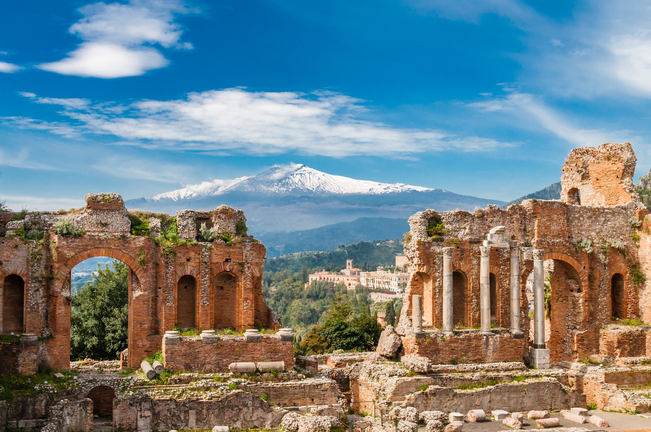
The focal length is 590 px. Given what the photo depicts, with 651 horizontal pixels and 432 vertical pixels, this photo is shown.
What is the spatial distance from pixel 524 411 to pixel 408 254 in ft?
27.8

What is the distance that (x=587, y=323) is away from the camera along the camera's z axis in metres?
30.1

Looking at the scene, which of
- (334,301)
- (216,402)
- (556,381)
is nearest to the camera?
(216,402)

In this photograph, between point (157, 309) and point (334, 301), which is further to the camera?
point (334, 301)

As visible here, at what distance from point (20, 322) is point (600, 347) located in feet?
88.5

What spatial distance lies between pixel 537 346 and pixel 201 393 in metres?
15.9

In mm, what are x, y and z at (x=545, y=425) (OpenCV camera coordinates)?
(8601, 8184, 23125)

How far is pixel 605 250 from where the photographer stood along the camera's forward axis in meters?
30.5

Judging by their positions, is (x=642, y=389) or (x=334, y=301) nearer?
(x=642, y=389)

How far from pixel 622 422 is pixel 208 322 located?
1746cm

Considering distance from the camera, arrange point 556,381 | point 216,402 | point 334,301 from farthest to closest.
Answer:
1. point 334,301
2. point 556,381
3. point 216,402

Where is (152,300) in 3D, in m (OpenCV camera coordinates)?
(-7.17, 3.49, 24.58)

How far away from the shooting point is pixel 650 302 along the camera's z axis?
30.1 metres

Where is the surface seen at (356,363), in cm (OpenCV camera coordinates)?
(146, 694, 2791)

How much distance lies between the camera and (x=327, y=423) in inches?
815

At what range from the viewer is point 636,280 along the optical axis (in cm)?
3081

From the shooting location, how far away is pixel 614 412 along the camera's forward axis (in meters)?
25.5

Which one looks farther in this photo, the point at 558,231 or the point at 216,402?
the point at 558,231

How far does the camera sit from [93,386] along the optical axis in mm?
21688

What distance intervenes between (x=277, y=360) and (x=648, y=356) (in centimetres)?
1847

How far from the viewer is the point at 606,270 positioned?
30.5 metres

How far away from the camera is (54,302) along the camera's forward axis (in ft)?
75.9

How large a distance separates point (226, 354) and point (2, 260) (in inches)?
368
